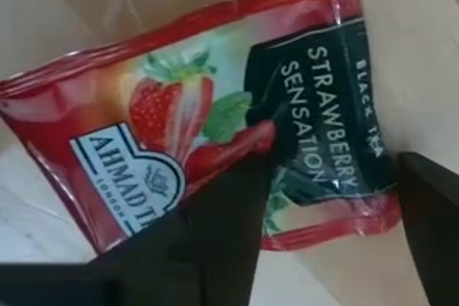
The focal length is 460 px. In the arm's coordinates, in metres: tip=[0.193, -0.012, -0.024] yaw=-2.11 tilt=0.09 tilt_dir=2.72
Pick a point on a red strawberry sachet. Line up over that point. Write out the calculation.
Red strawberry sachet: pixel (144, 112)
Where the gripper would land: (333, 168)
Error right in the image ≈ -0.038 m
Error up in the image ≈ 0.021 m
Image right, in the arm's axes = (cos(yaw), sin(yaw)) = (cos(-2.11), sin(-2.11)) = (-0.513, -0.858)
Image up, in the arm's axes = (-sin(yaw), cos(yaw)) = (0.858, -0.513)
Move = error right × image right + error up × image up = -0.038 × (-0.513, -0.858) + 0.021 × (0.858, -0.513) = (0.038, 0.022) m
New position = tip + move = (0.193, -0.012) + (0.038, 0.022) = (0.231, 0.010) m
Length of the move = √(0.038² + 0.022²) = 0.044 m
Lined up before moving (within 0.02 m)? 0.044 ≥ 0.02, so no
